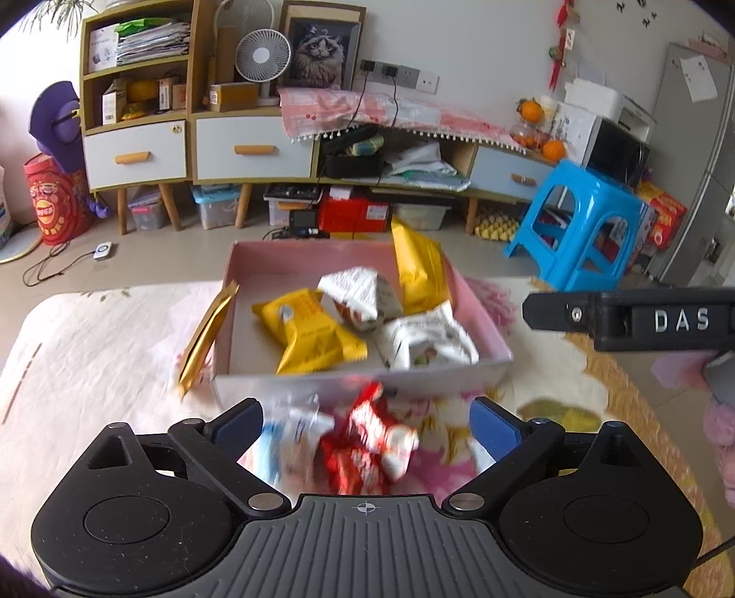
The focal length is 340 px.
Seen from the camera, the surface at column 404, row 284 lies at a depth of 359 millimetres.
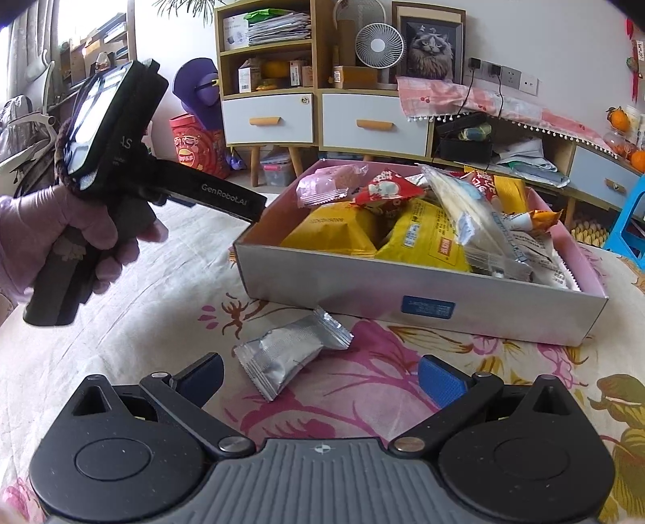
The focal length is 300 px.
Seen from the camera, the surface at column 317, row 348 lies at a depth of 161 millimetres.
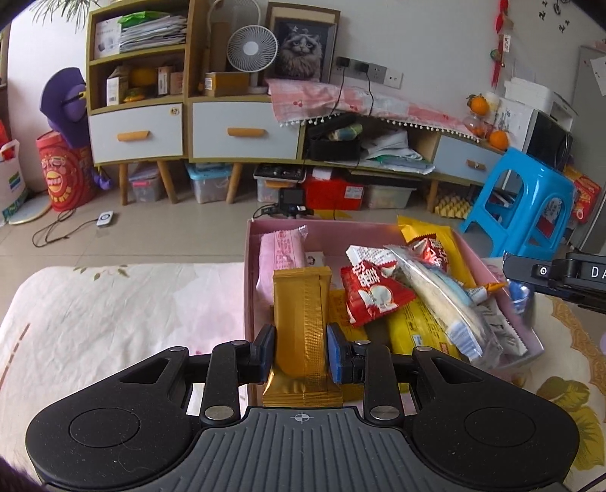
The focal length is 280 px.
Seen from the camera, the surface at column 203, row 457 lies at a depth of 44 millimetres.
